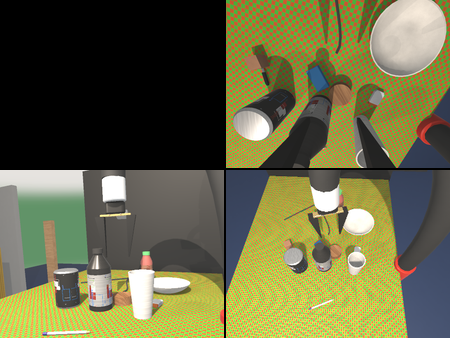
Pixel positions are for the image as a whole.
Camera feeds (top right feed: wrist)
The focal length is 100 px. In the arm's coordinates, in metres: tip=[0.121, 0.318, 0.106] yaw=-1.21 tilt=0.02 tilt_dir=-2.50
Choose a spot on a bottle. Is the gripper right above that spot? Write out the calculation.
Bottle: pixel (314, 130)
Going straight down, the gripper lands at: (335, 91)
Gap right in the picture ≈ -0.032 m
Gap up in the picture ≈ -0.030 m
Picture right, in the arm's axes = (cos(yaw), sin(yaw)) = (cos(-1.21), sin(-1.21)) = (0.353, -0.936)
Picture up, in the arm's axes = (-sin(yaw), cos(yaw)) = (0.936, 0.353)
Move = gap right * picture right + gap up * picture up = -0.032 * (0.353, -0.936) + (-0.030) * (0.936, 0.353) = (-0.039, 0.019) m
New position = tip + move = (0.121, 0.318) + (-0.039, 0.019) = (0.082, 0.337) m
Length of the move = sqrt((-0.039)^2 + 0.019^2) = 0.043 m
Lined up (within 0.02 m)? 0.043 >= 0.02, so no
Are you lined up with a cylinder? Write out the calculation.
Cylinder: pixel (340, 93)
Going straight down, the gripper lands at: (335, 91)
Gap right in the picture ≈ 0.011 m
Gap up in the picture ≈ -0.007 m
Picture right, in the arm's axes = (cos(yaw), sin(yaw)) = (cos(-1.21), sin(-1.21)) = (0.353, -0.936)
Picture up, in the arm's axes = (-sin(yaw), cos(yaw)) = (0.936, 0.353)
Move = gap right * picture right + gap up * picture up = 0.011 * (0.353, -0.936) + (-0.007) * (0.936, 0.353) = (-0.003, -0.013) m
New position = tip + move = (0.121, 0.318) + (-0.003, -0.013) = (0.118, 0.305) m
Length of the move = sqrt((-0.003)^2 + (-0.013)^2) = 0.013 m
Lined up (within 0.02 m)? 0.013 < 0.02, so yes
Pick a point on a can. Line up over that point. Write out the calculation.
Can: pixel (264, 114)
Going straight down, the gripper lands at: (335, 91)
Gap right in the picture ≈ -0.128 m
Gap up in the picture ≈ -0.014 m
Picture right, in the arm's axes = (cos(yaw), sin(yaw)) = (cos(-1.21), sin(-1.21)) = (0.353, -0.936)
Picture up, in the arm's axes = (-sin(yaw), cos(yaw)) = (0.936, 0.353)
Move = gap right * picture right + gap up * picture up = -0.128 * (0.353, -0.936) + (-0.014) * (0.936, 0.353) = (-0.058, 0.115) m
New position = tip + move = (0.121, 0.318) + (-0.058, 0.115) = (0.063, 0.433) m
Length of the move = sqrt((-0.058)^2 + 0.115^2) = 0.129 m
Lined up already (within 0.02 m)? 0.129 >= 0.02, so no
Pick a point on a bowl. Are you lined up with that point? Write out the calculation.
Bowl: pixel (408, 37)
Going straight down, the gripper lands at: (335, 91)
Gap right in the picture ≈ 0.171 m
Gap up in the picture ≈ 0.126 m
Picture right, in the arm's axes = (cos(yaw), sin(yaw)) = (cos(-1.21), sin(-1.21)) = (0.353, -0.936)
Picture up, in the arm's axes = (-sin(yaw), cos(yaw)) = (0.936, 0.353)
Move = gap right * picture right + gap up * picture up = 0.171 * (0.353, -0.936) + 0.126 * (0.936, 0.353) = (0.178, -0.116) m
New position = tip + move = (0.121, 0.318) + (0.178, -0.116) = (0.299, 0.202) m
Length of the move = sqrt(0.178^2 + (-0.116)^2) = 0.212 m
Lined up (within 0.02 m)? 0.212 >= 0.02, so no
